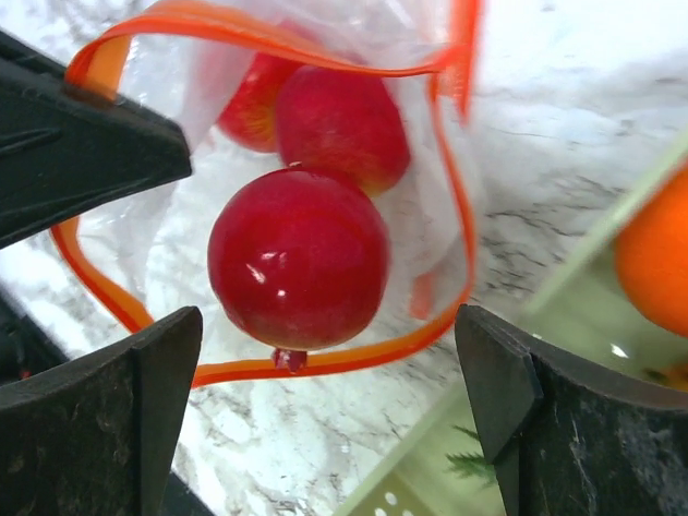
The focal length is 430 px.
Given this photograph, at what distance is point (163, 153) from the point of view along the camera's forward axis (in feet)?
0.428

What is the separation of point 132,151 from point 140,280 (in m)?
0.294

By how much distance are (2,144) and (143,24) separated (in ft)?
0.159

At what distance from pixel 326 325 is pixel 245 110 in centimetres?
14.4

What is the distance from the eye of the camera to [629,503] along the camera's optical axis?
0.064 meters

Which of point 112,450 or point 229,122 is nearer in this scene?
point 112,450

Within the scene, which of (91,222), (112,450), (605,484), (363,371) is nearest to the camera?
(605,484)

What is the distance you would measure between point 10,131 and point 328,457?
28.3cm

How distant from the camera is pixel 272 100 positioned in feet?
0.780

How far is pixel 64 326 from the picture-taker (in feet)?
1.485

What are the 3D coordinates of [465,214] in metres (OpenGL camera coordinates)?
(0.071, 0.026, -0.253)

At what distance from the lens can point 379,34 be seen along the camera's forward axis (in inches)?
10.40

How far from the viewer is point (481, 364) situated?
4.79 inches

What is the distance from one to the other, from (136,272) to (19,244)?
0.196 metres

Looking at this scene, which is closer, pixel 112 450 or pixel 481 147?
pixel 112 450

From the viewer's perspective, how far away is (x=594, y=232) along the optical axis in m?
0.223

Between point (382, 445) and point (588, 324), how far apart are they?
15.6 cm

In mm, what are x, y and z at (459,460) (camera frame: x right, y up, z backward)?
(74, -129, -270)

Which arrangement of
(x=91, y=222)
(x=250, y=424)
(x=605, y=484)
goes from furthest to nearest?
(x=91, y=222) → (x=250, y=424) → (x=605, y=484)

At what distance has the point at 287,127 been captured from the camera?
0.197 m

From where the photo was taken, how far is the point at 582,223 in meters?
0.225

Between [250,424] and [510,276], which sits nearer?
[510,276]

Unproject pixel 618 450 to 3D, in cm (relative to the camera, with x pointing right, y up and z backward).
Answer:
(4.0, -2.8, -6.2)
